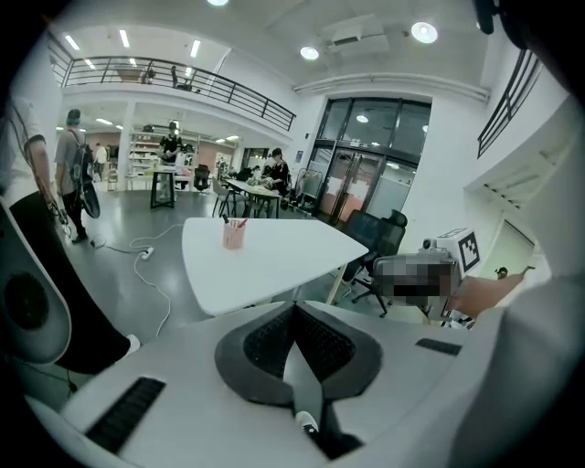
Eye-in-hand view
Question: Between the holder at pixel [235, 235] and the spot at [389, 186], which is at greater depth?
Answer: the spot at [389, 186]

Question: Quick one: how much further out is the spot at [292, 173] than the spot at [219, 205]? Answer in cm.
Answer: about 182 centimetres

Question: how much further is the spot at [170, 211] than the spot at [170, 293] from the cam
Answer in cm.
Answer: about 123 centimetres

